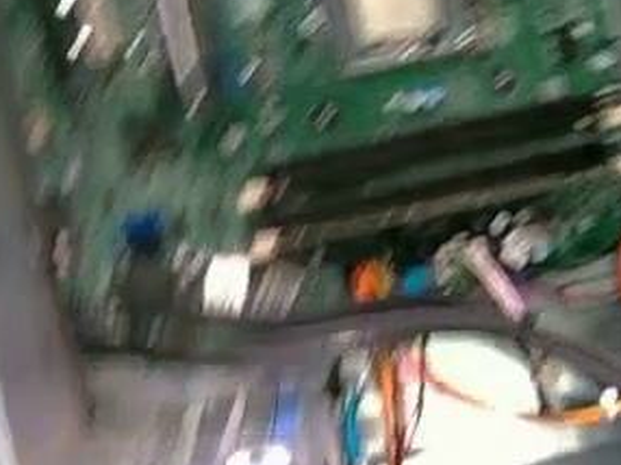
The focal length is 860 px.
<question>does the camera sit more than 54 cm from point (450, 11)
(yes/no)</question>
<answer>No</answer>
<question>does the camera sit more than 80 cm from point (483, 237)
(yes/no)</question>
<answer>No</answer>
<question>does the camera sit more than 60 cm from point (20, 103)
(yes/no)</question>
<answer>No</answer>
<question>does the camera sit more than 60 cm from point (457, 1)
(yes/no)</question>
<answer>No</answer>
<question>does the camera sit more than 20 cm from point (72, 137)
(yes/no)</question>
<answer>Yes</answer>
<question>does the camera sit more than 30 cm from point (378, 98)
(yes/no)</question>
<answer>Yes</answer>
